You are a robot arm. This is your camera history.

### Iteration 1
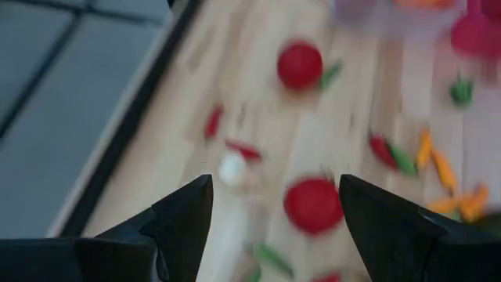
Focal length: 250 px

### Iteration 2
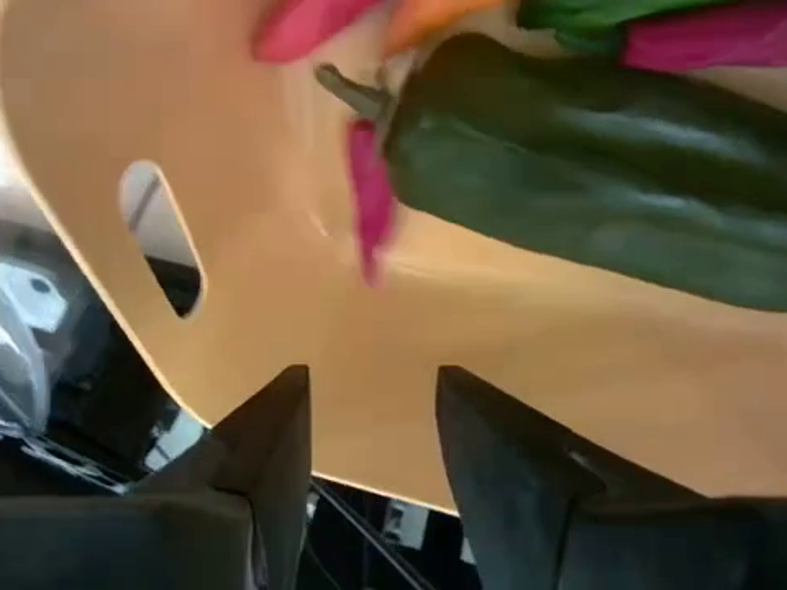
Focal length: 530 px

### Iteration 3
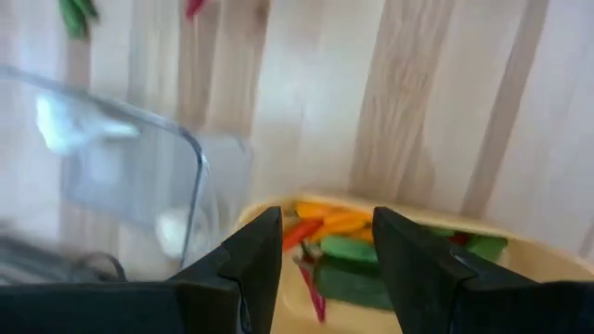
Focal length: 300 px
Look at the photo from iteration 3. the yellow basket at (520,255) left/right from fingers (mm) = 144 right
